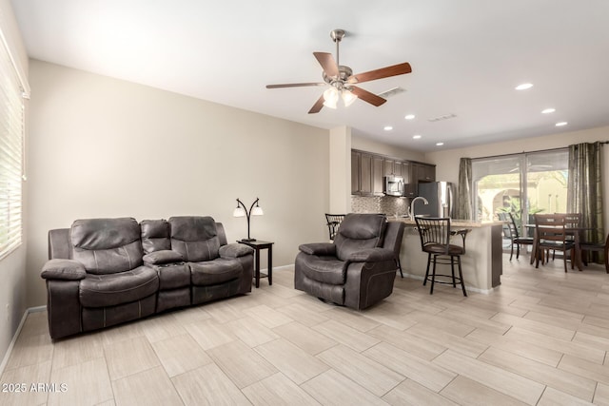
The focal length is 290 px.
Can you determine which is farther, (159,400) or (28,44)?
(28,44)

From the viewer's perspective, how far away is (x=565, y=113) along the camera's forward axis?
4.83 metres

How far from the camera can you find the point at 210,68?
10.9 ft

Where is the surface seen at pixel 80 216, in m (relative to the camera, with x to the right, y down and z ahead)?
(-2.57, 0.15, 3.32)

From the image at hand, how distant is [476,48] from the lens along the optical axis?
2.86m

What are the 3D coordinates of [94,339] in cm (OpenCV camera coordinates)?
(-177, 116, 245)

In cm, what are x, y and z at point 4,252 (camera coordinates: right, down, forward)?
(-216, 36, 209)

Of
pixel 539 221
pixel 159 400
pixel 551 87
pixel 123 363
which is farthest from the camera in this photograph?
pixel 539 221

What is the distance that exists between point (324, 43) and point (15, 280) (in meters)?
3.50

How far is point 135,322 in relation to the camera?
9.17 ft

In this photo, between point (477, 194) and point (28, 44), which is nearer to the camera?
point (28, 44)

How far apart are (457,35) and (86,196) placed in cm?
423

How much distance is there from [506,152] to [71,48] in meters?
8.25

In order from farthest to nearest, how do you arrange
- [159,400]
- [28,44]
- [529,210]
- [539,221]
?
[529,210] → [539,221] → [28,44] → [159,400]

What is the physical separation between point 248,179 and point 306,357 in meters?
3.12

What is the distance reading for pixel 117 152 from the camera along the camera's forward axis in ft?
11.6

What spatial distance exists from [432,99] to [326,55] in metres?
2.68

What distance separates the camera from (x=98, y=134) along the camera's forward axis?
3430mm

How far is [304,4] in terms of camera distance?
7.38ft

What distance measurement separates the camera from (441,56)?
3.00 metres

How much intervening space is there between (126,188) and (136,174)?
0.22m

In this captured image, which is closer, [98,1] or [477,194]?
[98,1]

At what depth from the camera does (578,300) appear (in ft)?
11.4
